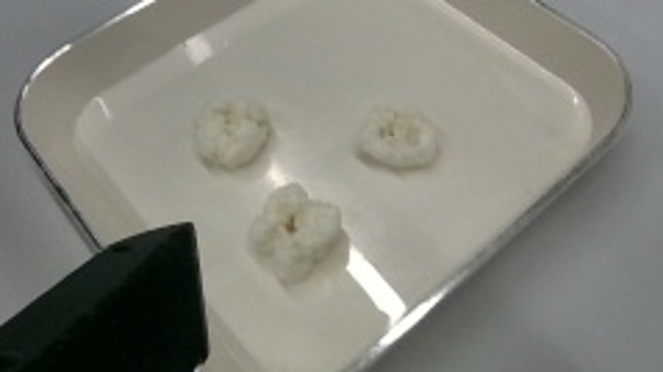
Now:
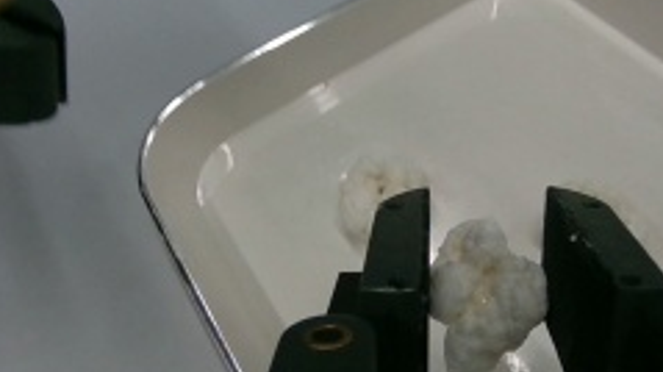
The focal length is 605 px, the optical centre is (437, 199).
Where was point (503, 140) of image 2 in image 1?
[333, 79]
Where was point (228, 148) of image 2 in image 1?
[103, 101]
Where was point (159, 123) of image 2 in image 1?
[32, 80]
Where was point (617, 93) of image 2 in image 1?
[424, 37]
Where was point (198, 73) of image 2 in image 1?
[66, 37]
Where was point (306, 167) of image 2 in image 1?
[169, 113]
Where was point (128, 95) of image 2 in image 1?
[2, 64]
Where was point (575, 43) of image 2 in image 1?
[393, 0]
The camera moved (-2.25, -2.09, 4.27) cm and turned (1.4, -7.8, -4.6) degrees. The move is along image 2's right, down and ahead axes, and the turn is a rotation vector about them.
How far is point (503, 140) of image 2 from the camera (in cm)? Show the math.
Match in image 1: (333, 79)
Lens distortion: small
Without the rotation = (333, 79) rotated by (-1.4, 7.8, 4.6) degrees = (426, 91)
Disparity in x = 426 − 503 = -77 px
Pixels from centre = 426 − 437 = -11 px
Depth = (focal length × move right − pixels from centre × move ahead) ÷ disparity = (605 × (-2.25) − (-11) × 4.27) ÷ (-77) = (-1361.25 − (-46.97)) ÷ (-77) = -1314.28 ÷ (-77) = 17.1 cm
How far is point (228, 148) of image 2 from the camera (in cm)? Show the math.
Match in image 1: (103, 101)
Lens distortion: small
Without the rotation = (103, 101) rotated by (-1.4, 7.8, 4.6) degrees = (212, 100)
Disparity in y = 100 − 148 = -48 px
Pixels from centre = 100 − 199 = -99 px
Depth = (focal length × move down − pixels from centre × move ahead) ÷ disparity = (605 × (-2.09) − (-99) × 4.27) ÷ (-48) = (-1264.45 − (-422.73)) ÷ (-48) = -841.72 ÷ (-48) = 17.5 cm
